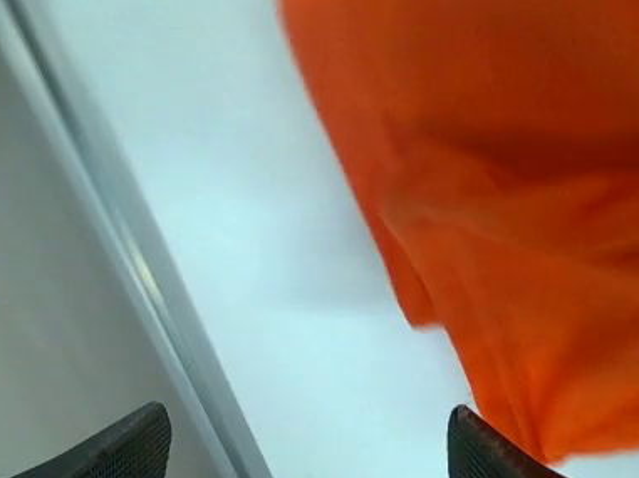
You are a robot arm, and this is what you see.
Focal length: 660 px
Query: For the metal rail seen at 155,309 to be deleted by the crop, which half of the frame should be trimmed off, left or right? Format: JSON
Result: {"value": "left"}
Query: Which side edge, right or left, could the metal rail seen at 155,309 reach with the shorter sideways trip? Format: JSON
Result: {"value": "left"}
